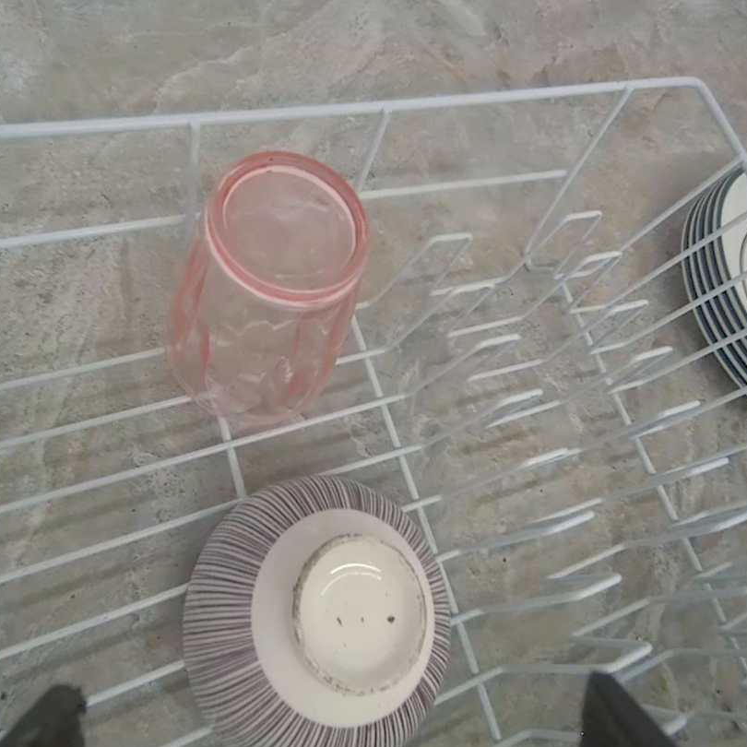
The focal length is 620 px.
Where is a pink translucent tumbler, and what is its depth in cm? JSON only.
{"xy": [280, 244], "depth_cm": 22.8}
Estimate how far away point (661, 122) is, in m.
0.508
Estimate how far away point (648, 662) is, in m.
0.328
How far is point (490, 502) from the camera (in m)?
0.340
